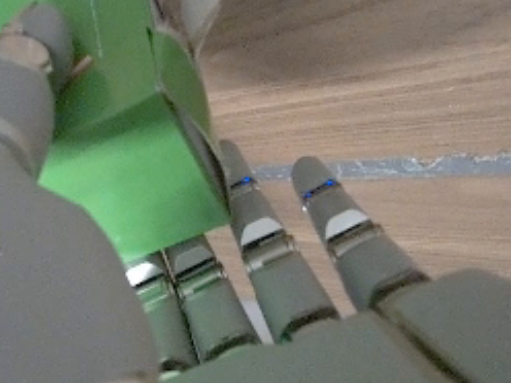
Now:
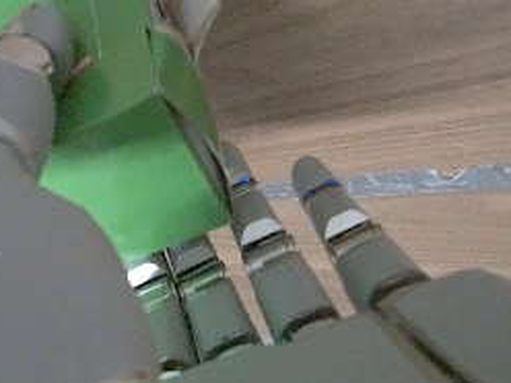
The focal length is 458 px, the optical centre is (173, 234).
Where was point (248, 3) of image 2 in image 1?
[250, 11]
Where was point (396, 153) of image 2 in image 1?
[381, 142]
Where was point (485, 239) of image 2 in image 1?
[459, 218]
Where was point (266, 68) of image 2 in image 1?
[266, 67]
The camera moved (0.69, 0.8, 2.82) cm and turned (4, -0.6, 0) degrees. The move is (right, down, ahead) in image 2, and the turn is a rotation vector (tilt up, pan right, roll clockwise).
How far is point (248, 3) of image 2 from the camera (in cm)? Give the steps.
Match in image 1: (250, 11)
Lens distortion: small, but non-square pixels can throw off triangulation
Estimated depth ≈ 19.2 cm
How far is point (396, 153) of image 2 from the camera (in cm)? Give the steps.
Match in image 1: (381, 142)
Lens distortion: small, but non-square pixels can throw off triangulation
Estimated depth ≈ 23.3 cm
